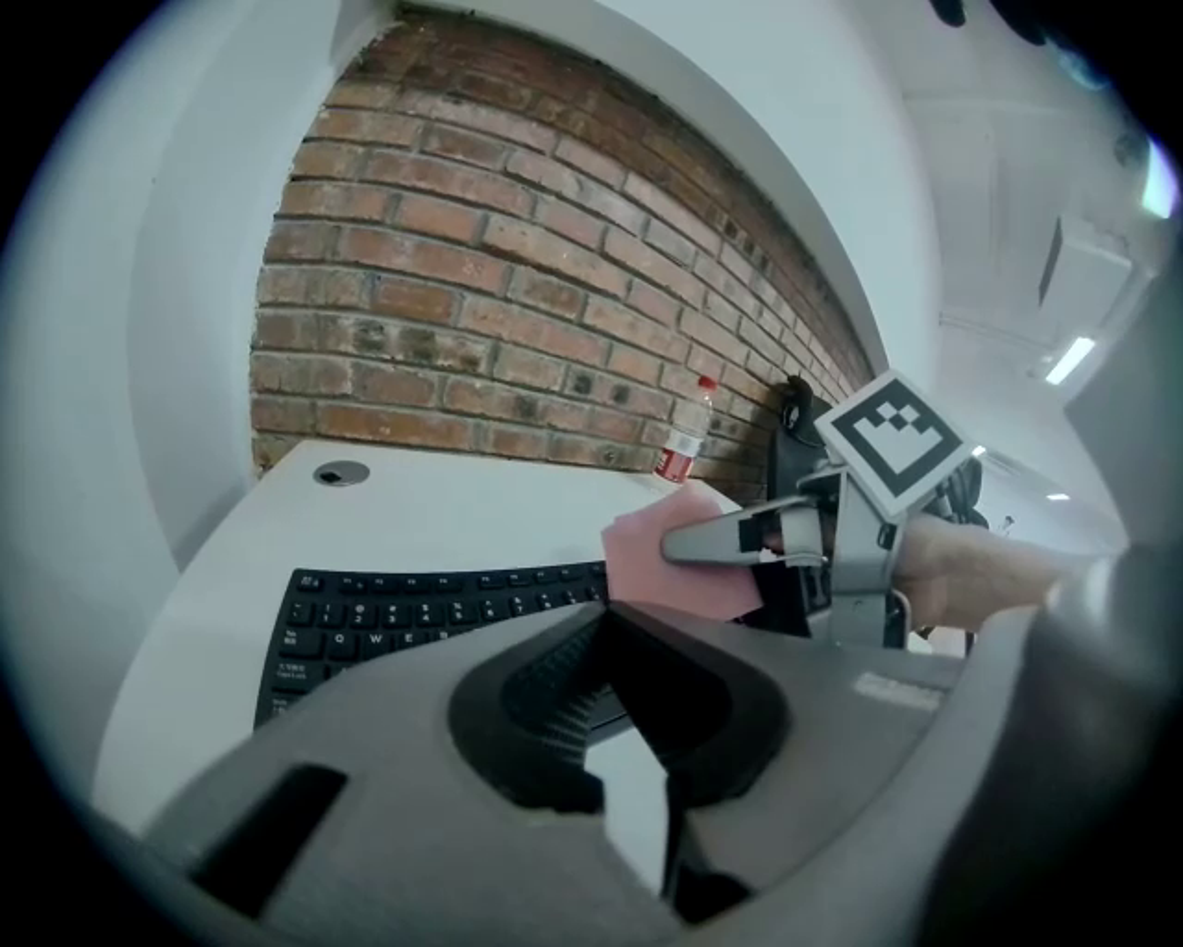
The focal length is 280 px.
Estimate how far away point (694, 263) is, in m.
0.45
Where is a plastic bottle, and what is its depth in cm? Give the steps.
Pixel: (692, 413)
Edge pixels: (671, 481), (705, 378)
Apparent size = sqrt((705 - 671)^2 + (481 - 378)^2) = 108 px
Real size: about 19.2 cm
Distance = focal length * real size / apparent size = 280 * 19.2 / 108 = 49.8 cm
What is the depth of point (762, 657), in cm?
6.1
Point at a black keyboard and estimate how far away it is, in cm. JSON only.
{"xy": [400, 616], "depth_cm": 13.0}
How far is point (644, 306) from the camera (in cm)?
44.6
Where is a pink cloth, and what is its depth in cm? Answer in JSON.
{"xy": [721, 592], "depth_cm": 17.3}
